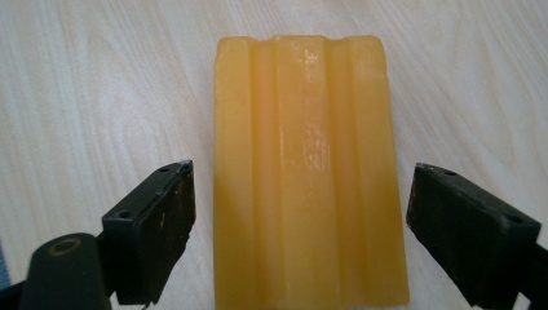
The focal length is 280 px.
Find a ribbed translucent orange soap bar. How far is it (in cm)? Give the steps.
Position in the image: (309, 235)
Endpoints: (215, 174), (396, 171)
Apparent span = √((396 − 215)² + (174 − 171)²) = 181 px
Physical span ≈ 7.1 cm
Distance = focal length × physical span / apparent span = 280 × 7.1 / 181 = 11.0 cm
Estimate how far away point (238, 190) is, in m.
0.108
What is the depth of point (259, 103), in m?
0.113
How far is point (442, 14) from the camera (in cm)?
15.2
